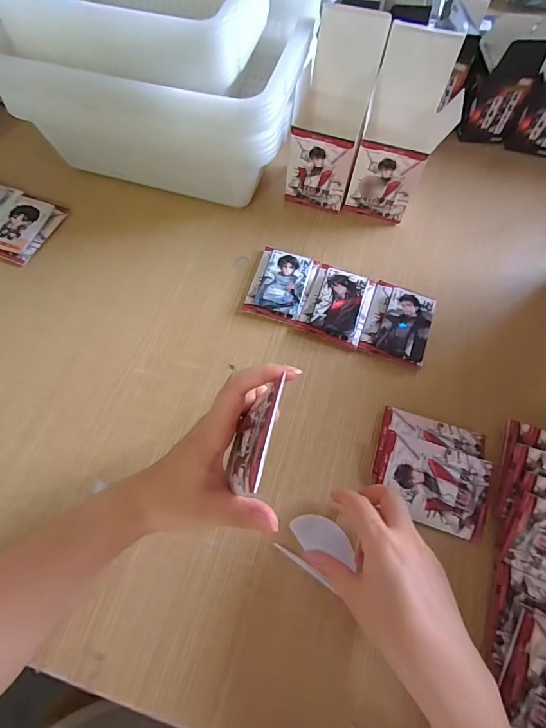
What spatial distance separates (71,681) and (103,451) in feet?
0.588

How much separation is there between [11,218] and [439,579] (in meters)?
0.610

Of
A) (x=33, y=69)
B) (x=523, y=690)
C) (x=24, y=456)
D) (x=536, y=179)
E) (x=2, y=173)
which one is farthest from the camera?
(x=536, y=179)

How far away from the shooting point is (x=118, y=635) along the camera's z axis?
337mm

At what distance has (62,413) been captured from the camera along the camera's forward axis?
0.420m

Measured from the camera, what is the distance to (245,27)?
417 millimetres

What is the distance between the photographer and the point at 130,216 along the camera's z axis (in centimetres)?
56.0

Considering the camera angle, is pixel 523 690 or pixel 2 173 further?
pixel 2 173

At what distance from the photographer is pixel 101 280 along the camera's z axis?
1.647ft

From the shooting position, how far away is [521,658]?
325 mm

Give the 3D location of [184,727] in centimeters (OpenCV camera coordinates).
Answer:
(-6.7, 27.2, 31.7)

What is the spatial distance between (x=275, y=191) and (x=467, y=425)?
40.8cm

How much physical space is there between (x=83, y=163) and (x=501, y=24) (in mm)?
663

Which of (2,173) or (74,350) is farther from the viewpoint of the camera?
(2,173)

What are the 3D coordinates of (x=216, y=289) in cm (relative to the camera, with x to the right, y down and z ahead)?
(-7.1, -9.4, 50.3)

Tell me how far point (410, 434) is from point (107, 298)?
1.237ft

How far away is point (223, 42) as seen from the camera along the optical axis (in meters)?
0.403

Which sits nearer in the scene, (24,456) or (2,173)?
(24,456)

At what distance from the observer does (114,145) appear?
532 mm

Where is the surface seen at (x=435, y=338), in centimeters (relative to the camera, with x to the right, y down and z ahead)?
(19.3, -3.1, 48.6)

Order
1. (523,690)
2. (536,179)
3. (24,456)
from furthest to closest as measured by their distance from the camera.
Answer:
(536,179), (24,456), (523,690)

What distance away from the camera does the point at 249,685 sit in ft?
1.089

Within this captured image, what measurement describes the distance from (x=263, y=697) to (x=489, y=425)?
32.3 cm
